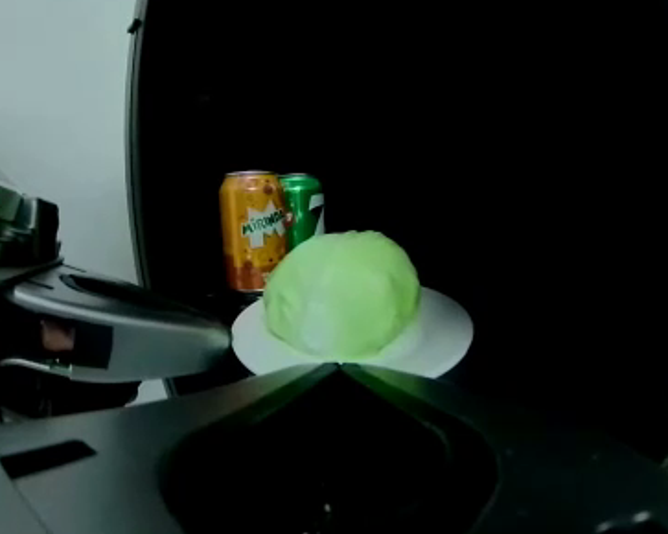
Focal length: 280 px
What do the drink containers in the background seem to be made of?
They seem to be made of metal, like typical soda cans.
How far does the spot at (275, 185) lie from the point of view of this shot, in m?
0.237
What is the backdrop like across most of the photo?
Most of the backdrop is very dark, nearly black, with a pale wall-like area at the left.
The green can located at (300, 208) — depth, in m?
0.262
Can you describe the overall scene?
A rounded, light green object that looks like a cabbage or lettuce head sits on a white plate, with an orange Mirinda can and a green can behind it. Grey and black gripper parts fill the bottom and left of the view. The background is mostly black, with a pale area on the left.
